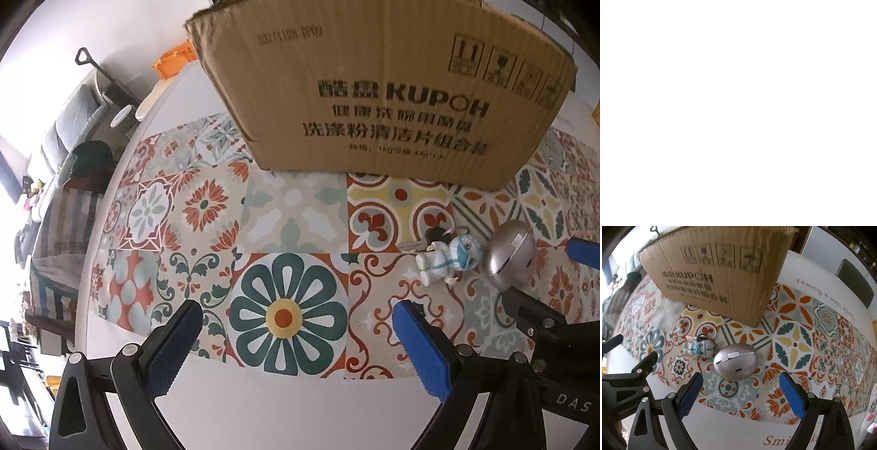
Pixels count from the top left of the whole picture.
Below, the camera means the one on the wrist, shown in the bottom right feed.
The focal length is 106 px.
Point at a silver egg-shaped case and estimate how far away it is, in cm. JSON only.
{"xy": [736, 363], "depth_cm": 13.4}
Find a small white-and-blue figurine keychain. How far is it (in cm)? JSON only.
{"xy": [698, 348], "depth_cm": 14.2}
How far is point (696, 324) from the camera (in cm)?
18.0
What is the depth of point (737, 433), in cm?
13.0
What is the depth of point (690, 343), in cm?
15.2
